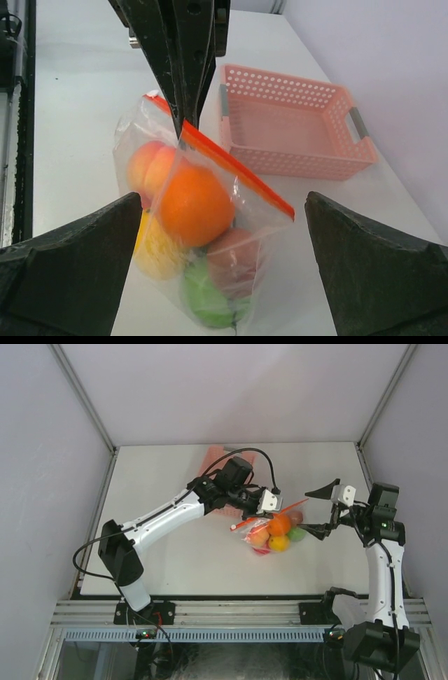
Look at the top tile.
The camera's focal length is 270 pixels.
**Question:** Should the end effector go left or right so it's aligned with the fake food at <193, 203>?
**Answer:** left

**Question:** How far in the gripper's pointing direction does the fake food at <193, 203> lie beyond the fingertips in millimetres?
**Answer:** 22 mm

